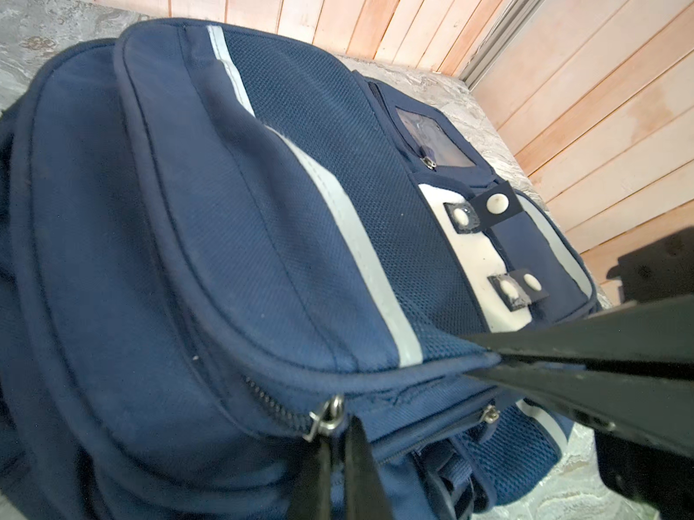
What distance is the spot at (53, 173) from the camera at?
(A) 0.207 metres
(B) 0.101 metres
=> (B) 0.101 metres
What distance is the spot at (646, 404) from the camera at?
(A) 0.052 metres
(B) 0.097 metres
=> (B) 0.097 metres
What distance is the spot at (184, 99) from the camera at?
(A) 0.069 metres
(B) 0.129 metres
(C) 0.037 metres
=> (B) 0.129 metres
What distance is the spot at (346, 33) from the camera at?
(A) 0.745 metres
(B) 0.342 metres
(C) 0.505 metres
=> (C) 0.505 metres
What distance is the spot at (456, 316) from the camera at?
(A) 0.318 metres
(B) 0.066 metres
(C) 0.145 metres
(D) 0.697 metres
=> (C) 0.145 metres
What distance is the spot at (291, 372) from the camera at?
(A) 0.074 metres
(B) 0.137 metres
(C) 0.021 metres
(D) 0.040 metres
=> (A) 0.074 metres
